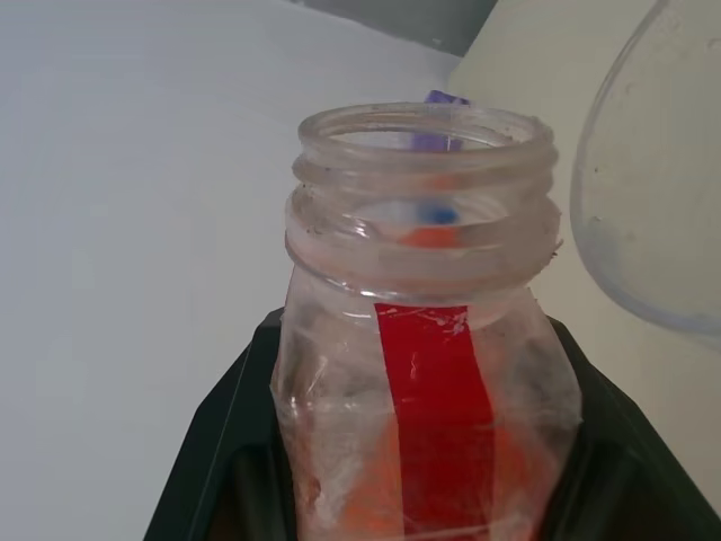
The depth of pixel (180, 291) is 55.4 cm.
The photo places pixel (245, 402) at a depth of 6.5 cm.
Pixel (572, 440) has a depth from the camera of 6.6 cm.
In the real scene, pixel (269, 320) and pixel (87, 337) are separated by 52.9 cm, point to point.
